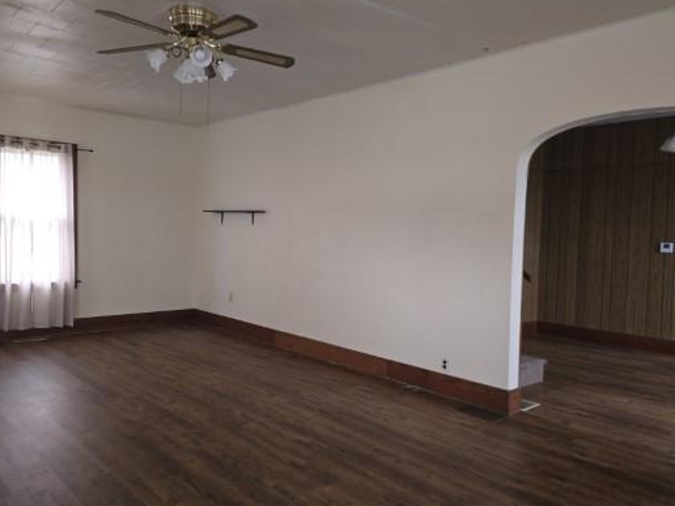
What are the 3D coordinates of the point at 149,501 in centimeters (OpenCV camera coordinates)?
(-95, 126, 271)

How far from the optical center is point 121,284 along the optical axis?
23.2 ft

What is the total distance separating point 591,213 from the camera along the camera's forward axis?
23.3 feet

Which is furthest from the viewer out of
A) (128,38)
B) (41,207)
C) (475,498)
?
(41,207)

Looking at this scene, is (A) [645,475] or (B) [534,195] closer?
(A) [645,475]

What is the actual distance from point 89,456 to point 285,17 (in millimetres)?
3005

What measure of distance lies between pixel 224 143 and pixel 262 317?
242cm

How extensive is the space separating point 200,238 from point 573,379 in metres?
5.07

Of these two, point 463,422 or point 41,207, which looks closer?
point 463,422

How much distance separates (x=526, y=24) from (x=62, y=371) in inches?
188

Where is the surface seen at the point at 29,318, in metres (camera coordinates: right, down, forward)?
(-3.58, 0.76, 6.18)

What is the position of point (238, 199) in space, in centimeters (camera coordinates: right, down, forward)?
(-128, -69, 698)

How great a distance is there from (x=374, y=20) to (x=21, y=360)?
461 centimetres

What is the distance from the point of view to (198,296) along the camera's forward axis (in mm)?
7742

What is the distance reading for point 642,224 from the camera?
21.9 feet

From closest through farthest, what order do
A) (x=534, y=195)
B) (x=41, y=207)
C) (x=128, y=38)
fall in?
1. (x=128, y=38)
2. (x=41, y=207)
3. (x=534, y=195)

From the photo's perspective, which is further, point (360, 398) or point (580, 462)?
point (360, 398)

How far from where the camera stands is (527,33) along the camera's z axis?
12.5 feet

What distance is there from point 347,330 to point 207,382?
1477 mm

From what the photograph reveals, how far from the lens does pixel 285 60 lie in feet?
11.0

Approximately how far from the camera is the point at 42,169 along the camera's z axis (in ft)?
20.5

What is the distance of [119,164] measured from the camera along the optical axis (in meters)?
7.00

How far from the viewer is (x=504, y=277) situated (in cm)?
422
